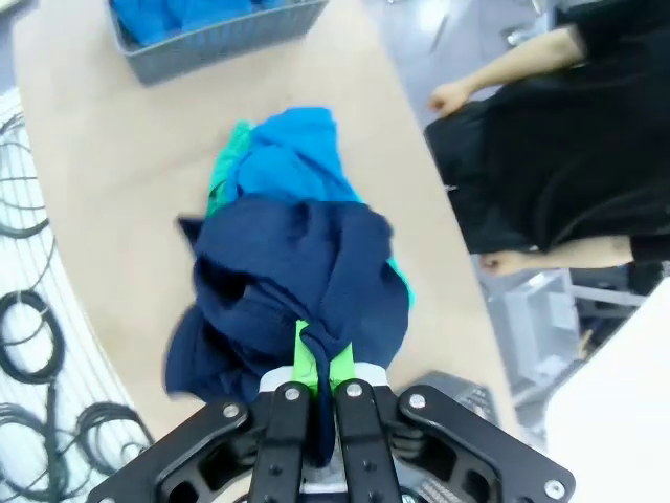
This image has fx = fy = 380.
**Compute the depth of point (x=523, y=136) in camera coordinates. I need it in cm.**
approx. 58.7 cm

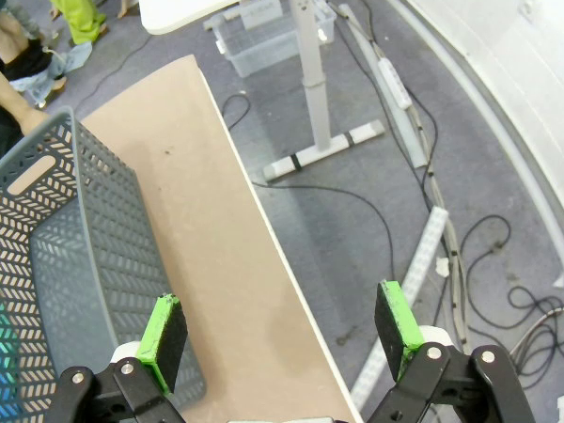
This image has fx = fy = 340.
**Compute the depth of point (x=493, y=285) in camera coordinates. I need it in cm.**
approx. 105.9 cm

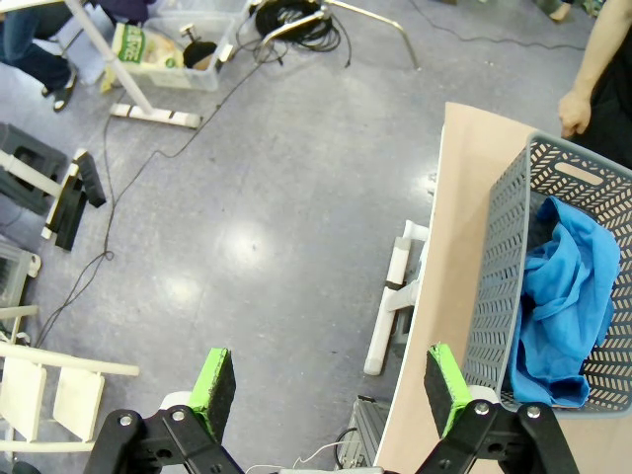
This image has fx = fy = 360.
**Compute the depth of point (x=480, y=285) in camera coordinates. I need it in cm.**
approx. 41.3 cm

